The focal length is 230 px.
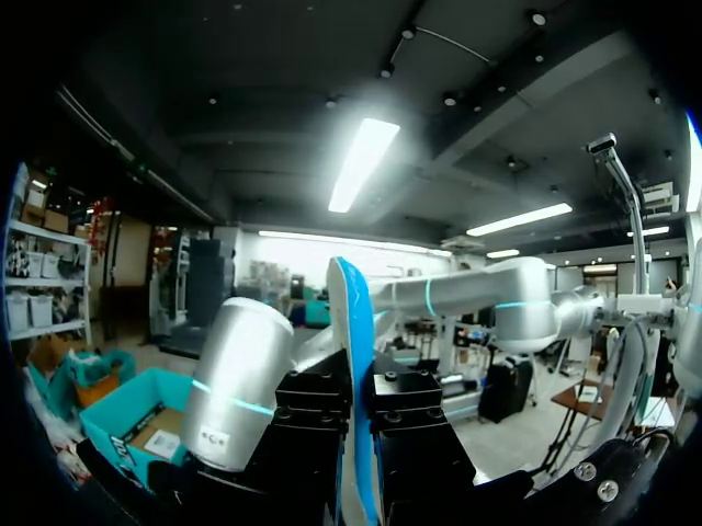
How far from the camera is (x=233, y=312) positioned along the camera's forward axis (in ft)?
0.700

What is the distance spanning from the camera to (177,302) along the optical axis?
303.8 cm

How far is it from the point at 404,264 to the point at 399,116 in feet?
12.346

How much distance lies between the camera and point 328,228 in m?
4.959

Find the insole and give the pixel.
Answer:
(357,363)

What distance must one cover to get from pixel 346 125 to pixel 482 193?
2437 millimetres

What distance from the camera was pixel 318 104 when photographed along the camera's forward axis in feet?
6.496

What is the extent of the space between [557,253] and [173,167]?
8.379m

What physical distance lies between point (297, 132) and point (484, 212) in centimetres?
359.2

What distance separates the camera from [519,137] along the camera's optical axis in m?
1.928

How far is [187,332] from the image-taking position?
1.231 m

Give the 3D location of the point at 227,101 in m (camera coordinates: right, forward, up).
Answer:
(-1.462, 1.767, 1.888)

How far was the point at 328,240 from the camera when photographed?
525.5 centimetres

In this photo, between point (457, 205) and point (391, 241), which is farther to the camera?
point (391, 241)

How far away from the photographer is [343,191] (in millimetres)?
2666

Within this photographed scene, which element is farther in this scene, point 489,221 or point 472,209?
point 472,209

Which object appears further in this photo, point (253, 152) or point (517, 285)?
point (253, 152)

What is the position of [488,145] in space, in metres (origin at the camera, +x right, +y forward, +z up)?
(1.630, 2.261, 1.561)
